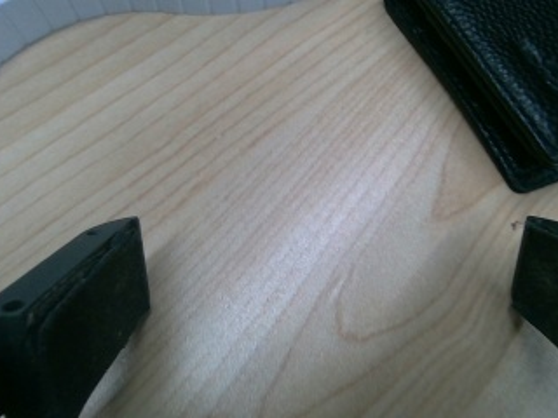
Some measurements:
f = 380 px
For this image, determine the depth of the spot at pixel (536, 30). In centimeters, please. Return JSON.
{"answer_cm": 11.4}

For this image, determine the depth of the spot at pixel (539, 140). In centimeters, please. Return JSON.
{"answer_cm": 9.9}

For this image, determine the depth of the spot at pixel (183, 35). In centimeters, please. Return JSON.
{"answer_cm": 13.9}

